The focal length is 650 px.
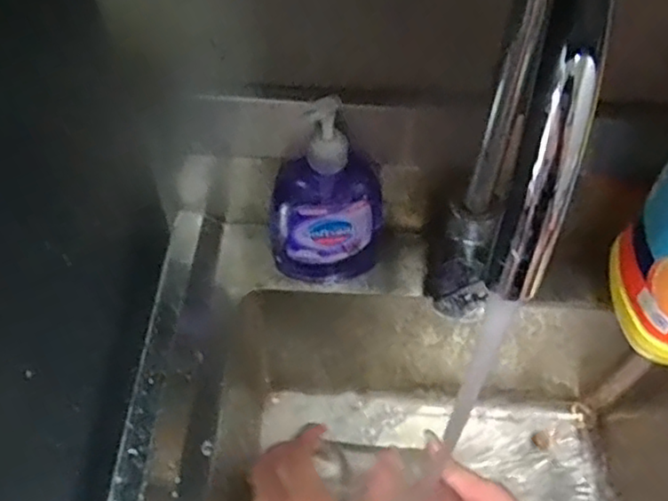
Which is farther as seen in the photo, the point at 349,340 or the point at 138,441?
the point at 349,340

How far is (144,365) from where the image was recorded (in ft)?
1.774

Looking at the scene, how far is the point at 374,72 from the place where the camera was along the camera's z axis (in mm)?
545

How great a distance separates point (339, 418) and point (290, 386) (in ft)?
0.243

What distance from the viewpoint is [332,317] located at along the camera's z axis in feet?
2.174

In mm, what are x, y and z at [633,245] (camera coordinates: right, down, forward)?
(246, -4, 536)

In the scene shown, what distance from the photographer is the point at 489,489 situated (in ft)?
1.554

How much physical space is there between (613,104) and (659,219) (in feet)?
0.347

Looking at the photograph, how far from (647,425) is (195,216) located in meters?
0.555

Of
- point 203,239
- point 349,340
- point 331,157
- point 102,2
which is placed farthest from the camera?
point 349,340

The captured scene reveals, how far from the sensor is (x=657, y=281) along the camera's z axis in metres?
0.491

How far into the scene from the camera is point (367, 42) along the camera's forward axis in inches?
21.08

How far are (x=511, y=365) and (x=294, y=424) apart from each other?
262mm

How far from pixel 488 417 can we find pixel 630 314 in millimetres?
300

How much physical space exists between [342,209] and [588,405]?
1.508 feet

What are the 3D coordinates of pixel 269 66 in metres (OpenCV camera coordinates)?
(-0.055, -0.158, 0.558)

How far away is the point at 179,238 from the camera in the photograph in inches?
24.39

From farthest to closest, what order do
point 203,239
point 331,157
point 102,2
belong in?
1. point 203,239
2. point 102,2
3. point 331,157

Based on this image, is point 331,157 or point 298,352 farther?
point 298,352

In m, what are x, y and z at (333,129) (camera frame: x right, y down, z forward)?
(0.000, -0.090, 0.486)

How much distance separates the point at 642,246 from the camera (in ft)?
1.687

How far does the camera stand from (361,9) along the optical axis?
52.4cm

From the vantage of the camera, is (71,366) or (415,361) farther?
(415,361)
